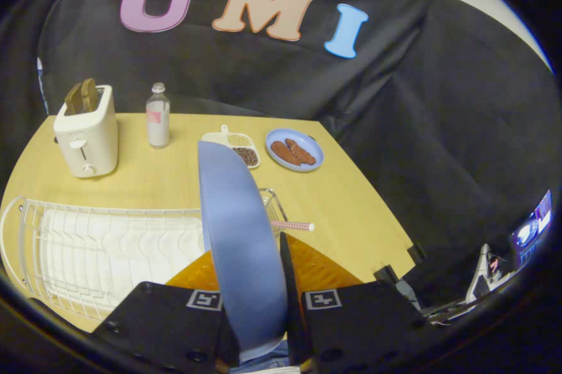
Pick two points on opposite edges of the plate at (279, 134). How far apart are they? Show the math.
True size: about 21.3 cm
Edges: (266, 139), (322, 161)
Apparent size = sqrt((322 - 266)^2 + (161 - 139)^2) = 60 px
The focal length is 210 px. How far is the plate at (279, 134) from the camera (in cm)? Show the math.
Distance = focal length * true size / apparent size = 210 * 21.3 / 60 = 74.5 cm
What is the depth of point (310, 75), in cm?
87.2
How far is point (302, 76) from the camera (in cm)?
86.5
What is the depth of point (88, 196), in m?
0.340
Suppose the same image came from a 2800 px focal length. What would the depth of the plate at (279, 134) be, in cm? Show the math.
Distance = focal length * true size / apparent size = 2800 * 21.3 / 60 = 994.0 cm
